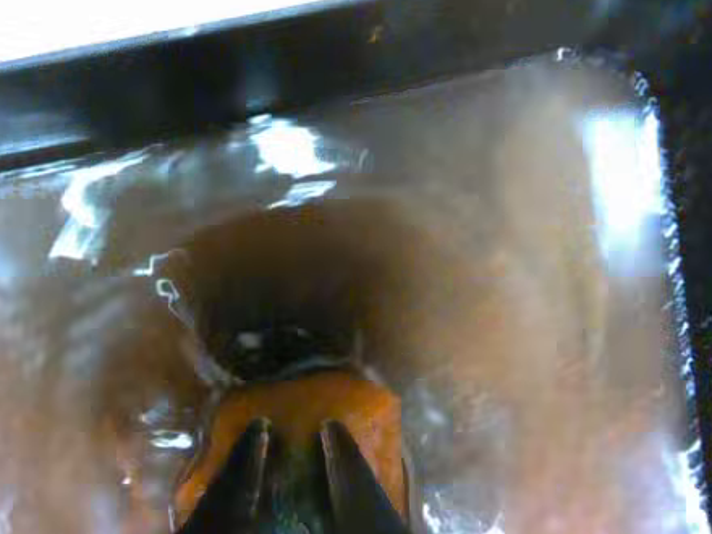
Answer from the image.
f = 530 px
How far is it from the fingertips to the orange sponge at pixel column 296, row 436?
0.006m
